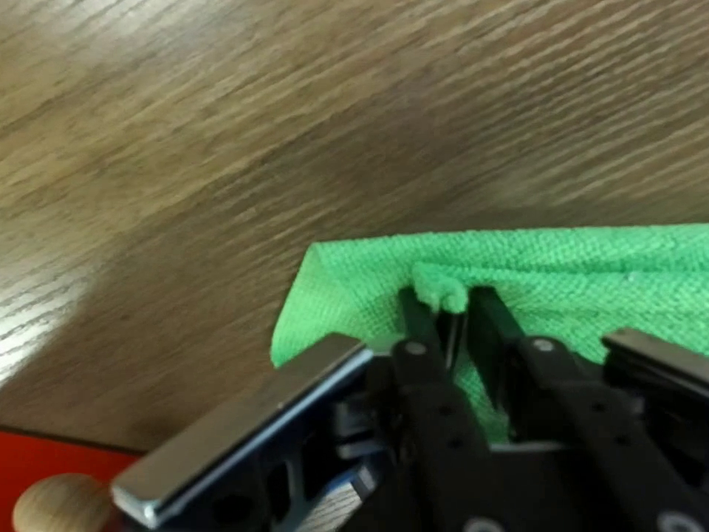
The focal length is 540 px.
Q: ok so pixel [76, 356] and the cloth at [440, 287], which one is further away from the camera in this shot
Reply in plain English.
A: Between the cloth at [440, 287] and pixel [76, 356], the one that lies farther from the camera is pixel [76, 356].
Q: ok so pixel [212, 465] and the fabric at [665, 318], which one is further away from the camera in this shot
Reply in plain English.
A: Between the fabric at [665, 318] and pixel [212, 465], the one that lies farther from the camera is the fabric at [665, 318].
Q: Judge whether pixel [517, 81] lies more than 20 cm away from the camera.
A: no
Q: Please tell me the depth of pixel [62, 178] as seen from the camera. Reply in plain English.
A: The camera is separated from pixel [62, 178] by 17 cm.
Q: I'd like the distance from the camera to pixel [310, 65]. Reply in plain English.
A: The distance from the camera to pixel [310, 65] is 15 cm.
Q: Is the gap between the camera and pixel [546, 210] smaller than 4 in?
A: no
